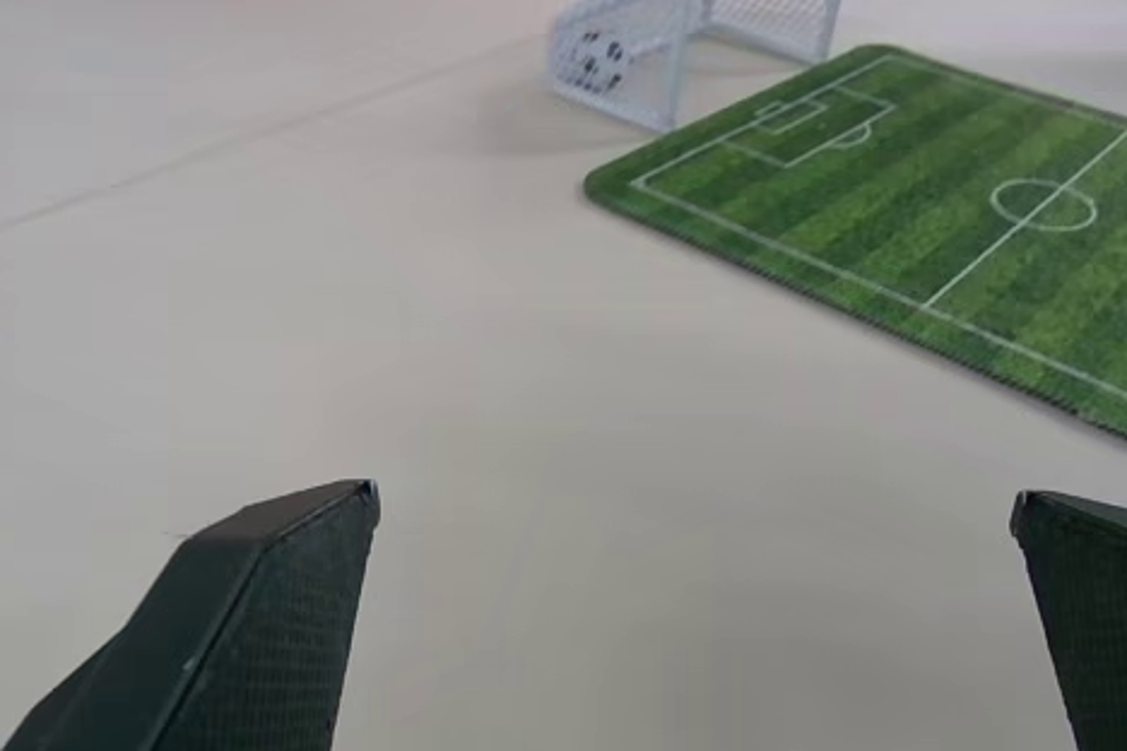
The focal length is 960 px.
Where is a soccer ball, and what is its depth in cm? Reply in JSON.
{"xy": [596, 61], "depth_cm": 35.7}
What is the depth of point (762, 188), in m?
0.312
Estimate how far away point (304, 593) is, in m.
0.081
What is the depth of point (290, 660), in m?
0.076
